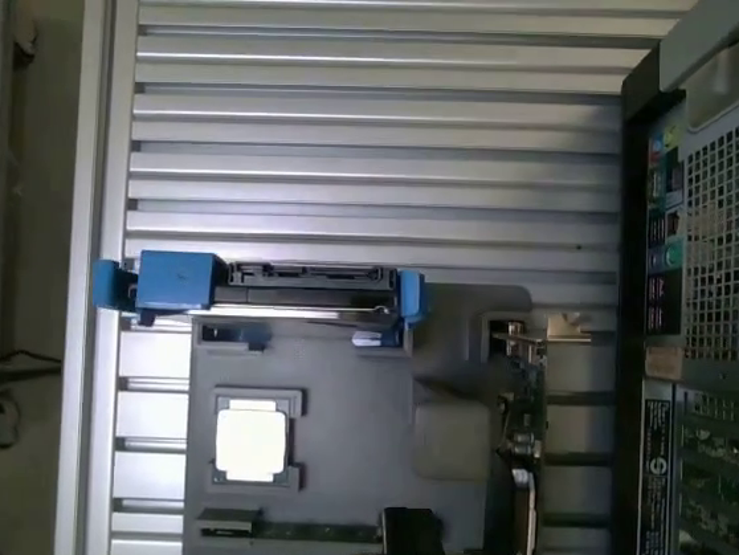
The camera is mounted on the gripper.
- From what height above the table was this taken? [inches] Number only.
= 14
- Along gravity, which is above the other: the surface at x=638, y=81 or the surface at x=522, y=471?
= surface at x=522, y=471
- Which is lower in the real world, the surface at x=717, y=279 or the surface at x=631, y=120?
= surface at x=631, y=120
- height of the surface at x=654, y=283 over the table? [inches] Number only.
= 1
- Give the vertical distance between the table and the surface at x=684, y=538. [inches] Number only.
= 1
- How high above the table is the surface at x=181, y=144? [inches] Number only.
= 0
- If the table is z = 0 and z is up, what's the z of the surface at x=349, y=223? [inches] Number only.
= 0
